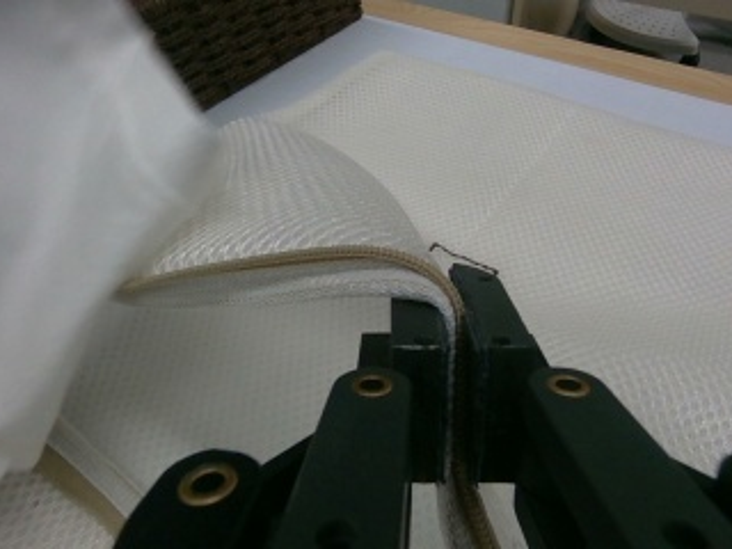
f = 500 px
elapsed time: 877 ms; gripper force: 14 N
How far does the camera sit from the point at (561,56) in cm?
Answer: Around 36.5 centimetres.
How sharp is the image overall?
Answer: Somewhat soft, with blur at the left
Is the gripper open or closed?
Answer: Closed on the fabric edge
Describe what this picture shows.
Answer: A black gripper holds the tan-trimmed edge of a white mesh fabric item above a pale table, with a brown woven basket behind it.
Which sits in front relative to the camera, the point at (614,293) or the point at (662,69)?
Answer: The point at (614,293).
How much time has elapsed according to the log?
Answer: The elapsed time is 877 ms.
